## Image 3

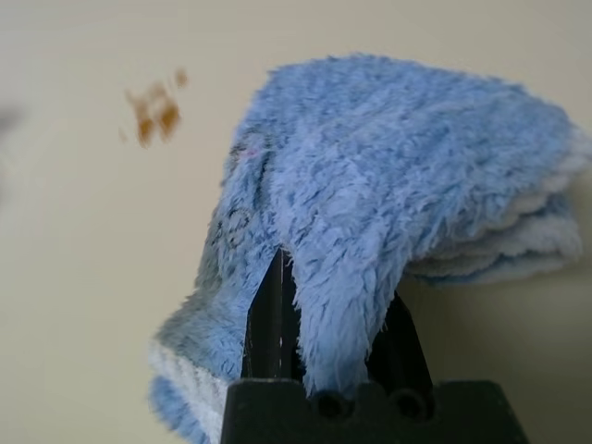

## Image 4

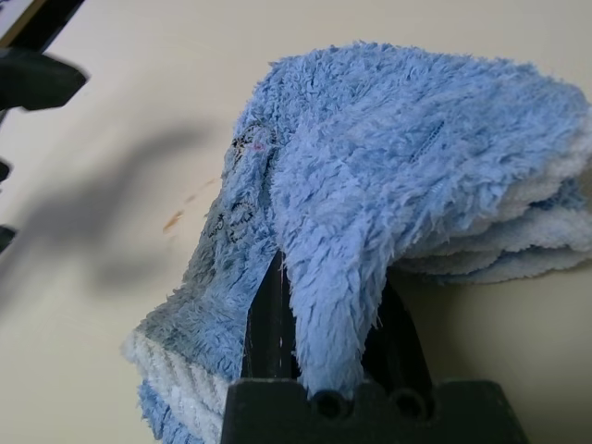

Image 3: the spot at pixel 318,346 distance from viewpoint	71 mm
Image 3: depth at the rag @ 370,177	85 mm
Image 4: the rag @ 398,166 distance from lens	79 mm
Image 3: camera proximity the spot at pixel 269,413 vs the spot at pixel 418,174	the spot at pixel 269,413
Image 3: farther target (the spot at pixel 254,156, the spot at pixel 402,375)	the spot at pixel 254,156
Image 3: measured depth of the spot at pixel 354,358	69 mm
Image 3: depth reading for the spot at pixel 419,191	80 mm
